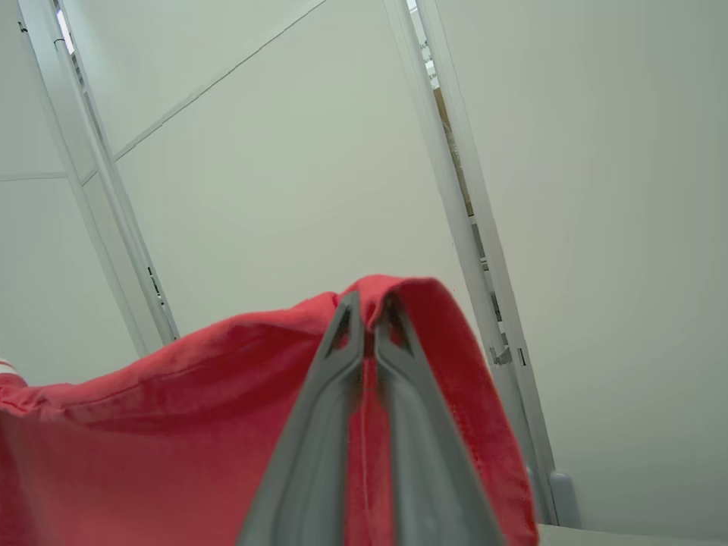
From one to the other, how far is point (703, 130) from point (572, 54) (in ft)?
0.709

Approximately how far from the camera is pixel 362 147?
2.537 feet

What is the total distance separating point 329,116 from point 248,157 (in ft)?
0.816

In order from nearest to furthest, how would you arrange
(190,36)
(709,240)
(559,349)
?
(709,240) → (559,349) → (190,36)

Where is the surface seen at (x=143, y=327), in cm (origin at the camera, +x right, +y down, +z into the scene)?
(-73.9, 18.5, 123.1)

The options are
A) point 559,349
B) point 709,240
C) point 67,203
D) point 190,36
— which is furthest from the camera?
point 67,203

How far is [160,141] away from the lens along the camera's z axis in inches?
41.14

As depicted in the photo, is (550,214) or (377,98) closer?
(550,214)

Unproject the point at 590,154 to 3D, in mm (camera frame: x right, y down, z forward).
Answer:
(360, -189, 591)

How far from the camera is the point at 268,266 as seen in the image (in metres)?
0.968

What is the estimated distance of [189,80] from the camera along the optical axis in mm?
935

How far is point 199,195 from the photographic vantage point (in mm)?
1019

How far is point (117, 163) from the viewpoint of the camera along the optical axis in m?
1.158

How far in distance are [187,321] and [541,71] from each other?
1.126 meters

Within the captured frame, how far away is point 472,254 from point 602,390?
0.326m

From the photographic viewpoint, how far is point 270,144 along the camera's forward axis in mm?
874

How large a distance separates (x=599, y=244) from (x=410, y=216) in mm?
333

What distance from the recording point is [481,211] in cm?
69.0

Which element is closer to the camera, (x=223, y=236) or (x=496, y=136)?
(x=496, y=136)

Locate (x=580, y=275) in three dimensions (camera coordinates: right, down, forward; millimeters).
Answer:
(366, 4, 632)

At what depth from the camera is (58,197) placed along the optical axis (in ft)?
3.740

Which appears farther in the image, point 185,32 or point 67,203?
point 67,203

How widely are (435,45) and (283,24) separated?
13.60 inches
